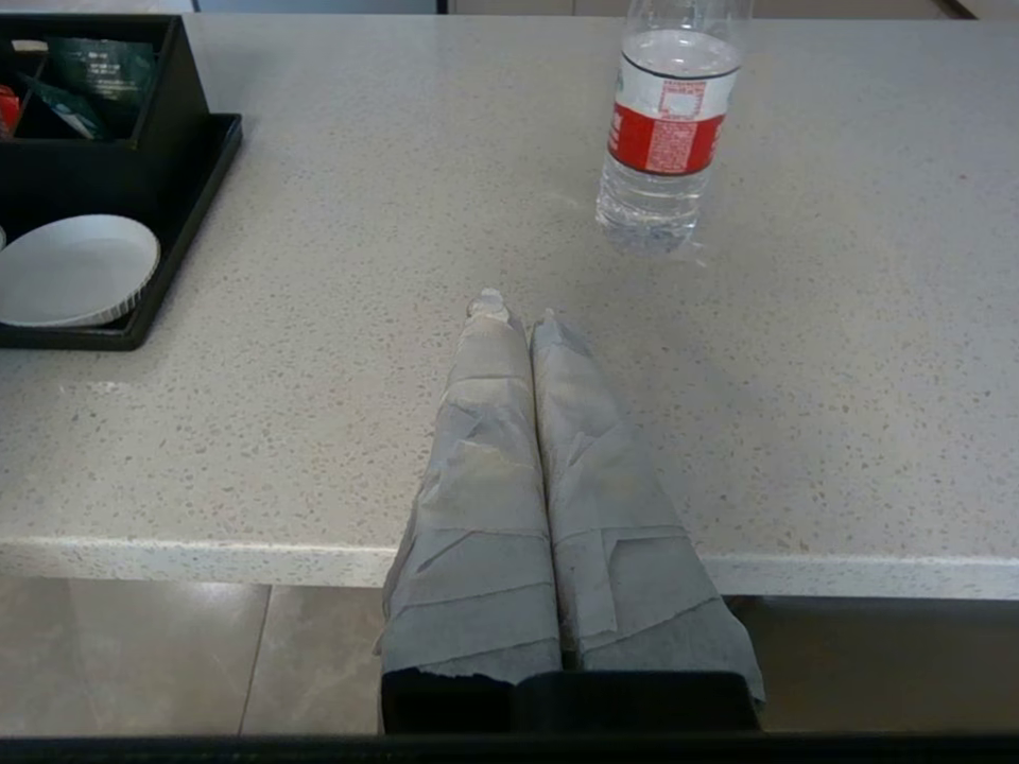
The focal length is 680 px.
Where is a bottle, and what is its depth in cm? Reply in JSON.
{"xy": [684, 33], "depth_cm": 35.7}
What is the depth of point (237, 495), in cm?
33.0
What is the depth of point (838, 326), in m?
0.402
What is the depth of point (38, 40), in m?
0.461
